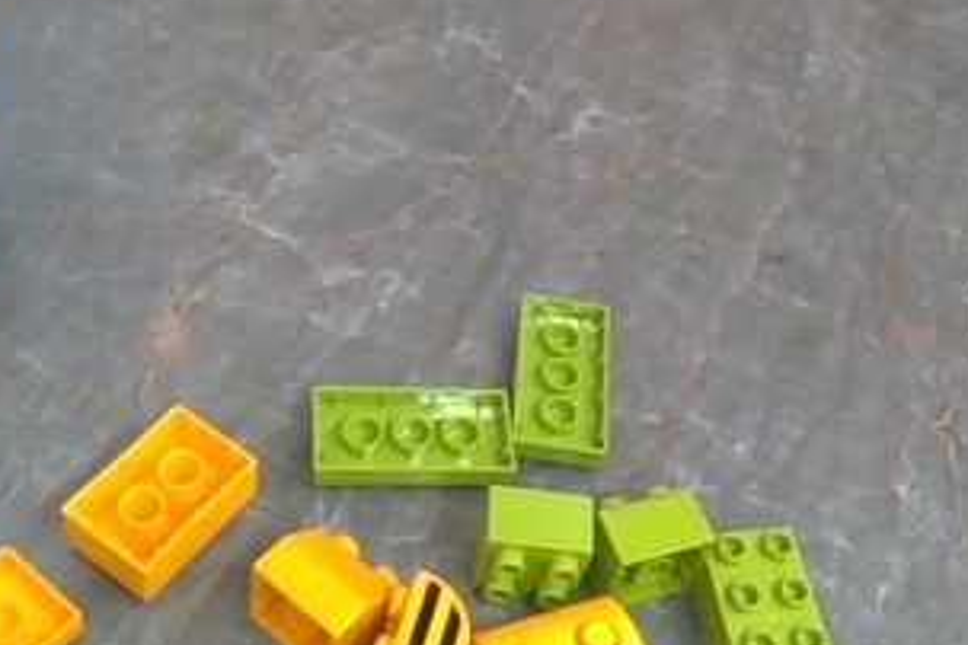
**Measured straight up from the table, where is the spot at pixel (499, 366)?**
Roughly 0.0 centimetres

